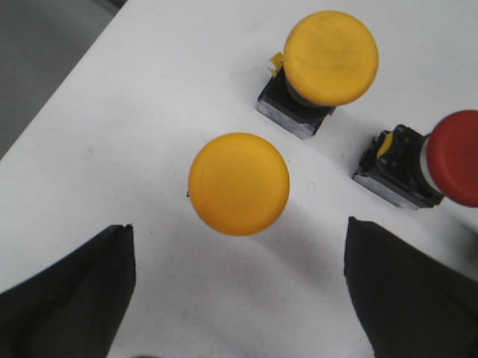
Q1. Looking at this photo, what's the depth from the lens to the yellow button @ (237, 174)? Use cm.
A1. about 13.5 centimeters

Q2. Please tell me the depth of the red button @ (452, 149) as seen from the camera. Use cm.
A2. about 14.4 centimeters

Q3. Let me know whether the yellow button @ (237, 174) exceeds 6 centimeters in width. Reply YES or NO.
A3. NO

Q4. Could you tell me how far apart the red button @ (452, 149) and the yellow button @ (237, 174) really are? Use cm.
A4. about 8.4 centimeters

